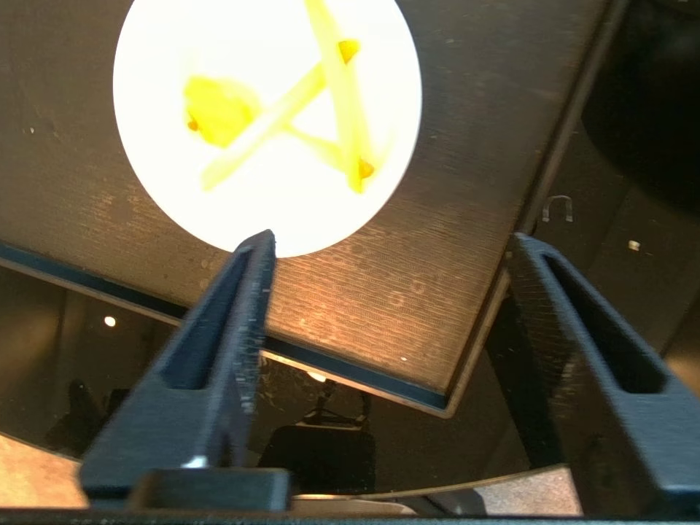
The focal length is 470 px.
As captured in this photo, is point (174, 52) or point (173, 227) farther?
point (173, 227)

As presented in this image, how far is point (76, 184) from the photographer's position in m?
0.250

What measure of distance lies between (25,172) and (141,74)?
0.372 ft

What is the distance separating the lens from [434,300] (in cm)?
23.4

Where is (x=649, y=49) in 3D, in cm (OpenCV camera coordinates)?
(12.7, -9.1, 19.5)

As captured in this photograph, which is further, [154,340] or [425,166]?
[154,340]

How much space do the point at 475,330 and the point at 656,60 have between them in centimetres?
14.3

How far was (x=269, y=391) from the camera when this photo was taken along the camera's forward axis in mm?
269

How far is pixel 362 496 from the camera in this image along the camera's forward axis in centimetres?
27.7

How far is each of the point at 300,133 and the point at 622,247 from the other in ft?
0.526

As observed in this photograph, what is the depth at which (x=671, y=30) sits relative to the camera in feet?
0.628

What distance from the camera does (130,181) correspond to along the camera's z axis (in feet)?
0.801

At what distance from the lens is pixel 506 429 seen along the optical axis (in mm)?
250

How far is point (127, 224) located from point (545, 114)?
0.702 ft

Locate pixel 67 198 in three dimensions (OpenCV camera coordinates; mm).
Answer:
(-151, -34, 253)

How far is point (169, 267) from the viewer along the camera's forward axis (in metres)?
0.253

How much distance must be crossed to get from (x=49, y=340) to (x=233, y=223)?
0.170 metres

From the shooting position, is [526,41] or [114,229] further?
[114,229]

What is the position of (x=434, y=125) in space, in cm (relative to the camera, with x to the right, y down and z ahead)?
(3.8, -6.2, 21.2)

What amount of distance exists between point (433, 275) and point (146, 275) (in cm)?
15.4

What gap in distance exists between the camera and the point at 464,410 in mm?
251
